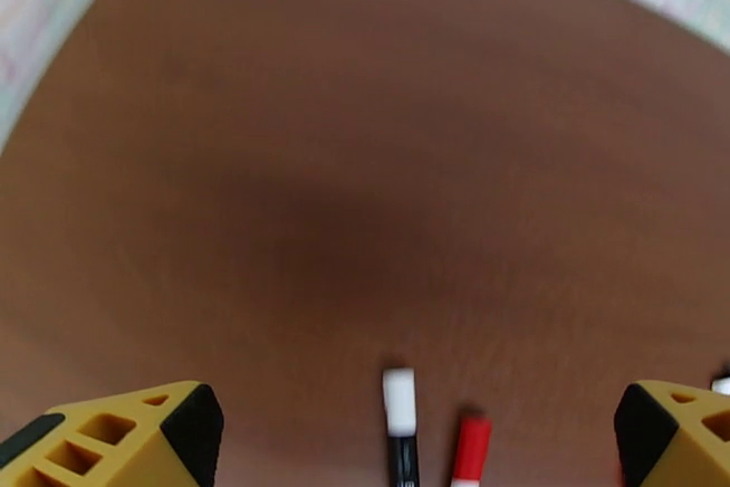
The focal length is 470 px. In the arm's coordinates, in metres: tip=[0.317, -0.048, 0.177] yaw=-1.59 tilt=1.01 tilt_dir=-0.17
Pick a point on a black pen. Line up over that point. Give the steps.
Black pen: at (397, 381)
Spot straight below the gripper: (356, 415)
Offset right in the picture ≈ 0.020 m
Offset up in the picture ≈ 0.019 m
Picture right, in the arm's axes = (cos(yaw), sin(yaw)) = (cos(-1.59), sin(-1.59)) = (-0.019, -1.000)
Picture up, in the arm's axes = (-sin(yaw), cos(yaw)) = (1.000, -0.019)
Move = offset right × picture right + offset up × picture up = 0.020 × (-0.019, -1.000) + 0.019 × (1.000, -0.019) = (0.019, -0.020) m
New position = tip + move = (0.317, -0.048) + (0.019, -0.020) = (0.336, -0.068) m
Length of the move = √(0.019² + (-0.020)²) = 0.028 m
Lined up before the move (within 0.02 m)? 0.028 ≥ 0.02, so no
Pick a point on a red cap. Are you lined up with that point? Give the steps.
Red cap: at (476, 428)
Spot straight below the gripper: (356, 415)
Offset right in the picture ≈ 0.060 m
Offset up in the picture ≈ -0.007 m
Picture right, in the arm's axes = (cos(yaw), sin(yaw)) = (cos(-1.59), sin(-1.59)) = (-0.019, -1.000)
Picture up, in the arm's axes = (-sin(yaw), cos(yaw)) = (1.000, -0.019)
Move = offset right × picture right + offset up × picture up = 0.060 × (-0.019, -1.000) + (-0.007) × (1.000, -0.019) = (-0.008, -0.060) m
New position = tip + move = (0.317, -0.048) + (-0.008, -0.060) = (0.309, -0.108) m
Length of the move = √((-0.008)² + (-0.060)²) = 0.061 m
Lined up (within 0.02 m)? 0.061 ≥ 0.02, so no
